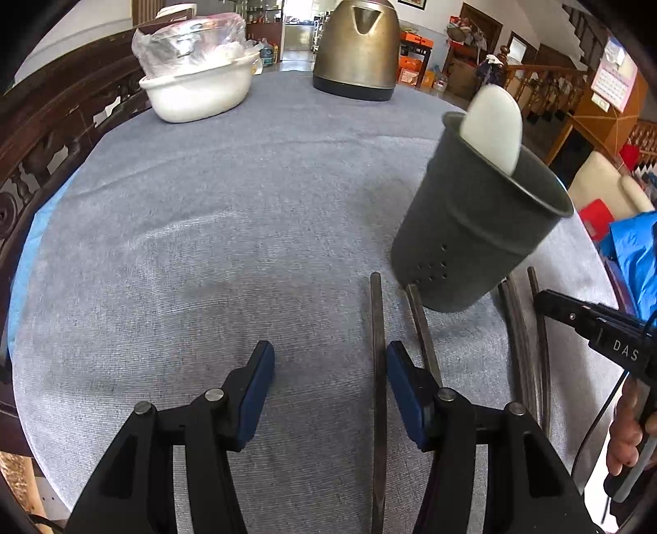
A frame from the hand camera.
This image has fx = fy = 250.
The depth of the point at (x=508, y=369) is 13.1 cm.
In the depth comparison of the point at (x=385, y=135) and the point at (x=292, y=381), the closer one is the point at (x=292, y=381).
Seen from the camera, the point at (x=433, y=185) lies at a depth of 10.6 cm.
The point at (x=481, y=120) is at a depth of 7.4 cm.
